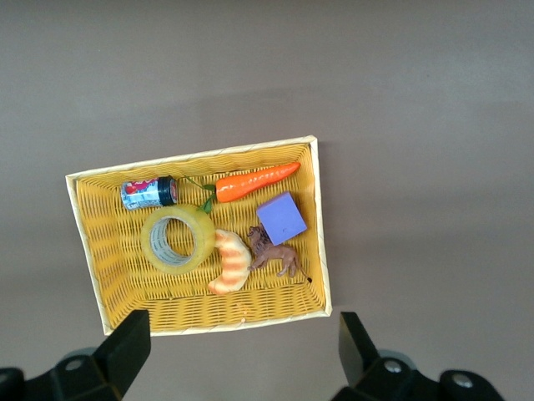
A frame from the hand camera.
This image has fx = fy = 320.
1. If the tape is tapped gently on its left side as the camera sees it, so it shifts a bit, are the purple block at <279, 215> and the tape closer together or further apart afterwards?
closer together
2. Suppose a bug flipped the camera feed horizontally. Would the purple block at <279, 215> then show up to the right or left of the tape?
left
3. Swiping the croissant away from the gripper: right or left, from the camera's view?
left
